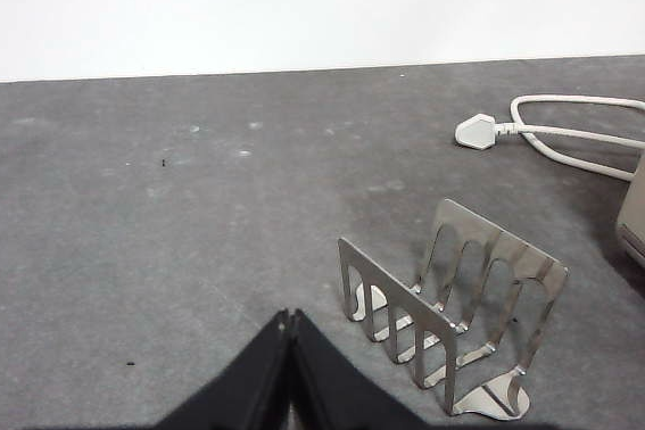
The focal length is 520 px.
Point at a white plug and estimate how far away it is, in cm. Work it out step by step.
Pixel: (477, 130)
Endpoints: (476, 115), (476, 149)
Span in the image = 149 - 115 = 34 px
Physical span ≈ 3.3 cm
Distance from the camera = focal length × physical span / span in the image = 520 × 3.3 / 34 = 50.5 cm
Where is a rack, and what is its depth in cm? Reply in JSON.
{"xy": [452, 304], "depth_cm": 31.7}
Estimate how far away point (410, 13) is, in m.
0.714
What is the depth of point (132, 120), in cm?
56.9
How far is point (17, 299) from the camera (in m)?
0.320
